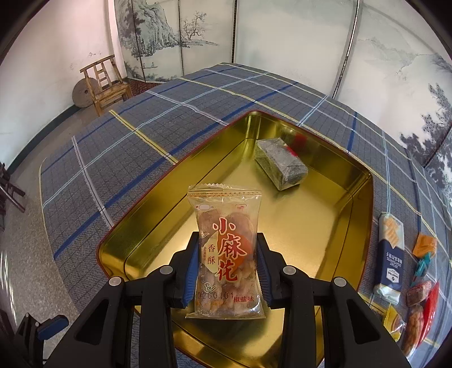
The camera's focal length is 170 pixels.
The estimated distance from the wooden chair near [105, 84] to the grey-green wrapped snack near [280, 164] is 2.089 m.
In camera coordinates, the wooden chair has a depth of 1.273 m.
